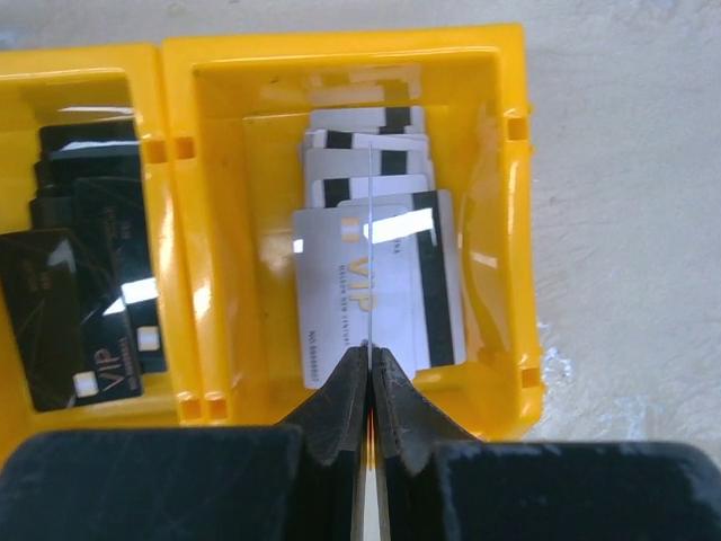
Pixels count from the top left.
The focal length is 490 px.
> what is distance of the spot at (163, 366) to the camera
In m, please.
roughly 0.233 m
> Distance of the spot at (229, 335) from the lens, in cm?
roughly 17.4 cm
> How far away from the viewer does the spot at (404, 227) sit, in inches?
roughly 8.9 in
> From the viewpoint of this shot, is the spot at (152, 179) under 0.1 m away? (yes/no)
no
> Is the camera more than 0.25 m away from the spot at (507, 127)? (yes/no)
no
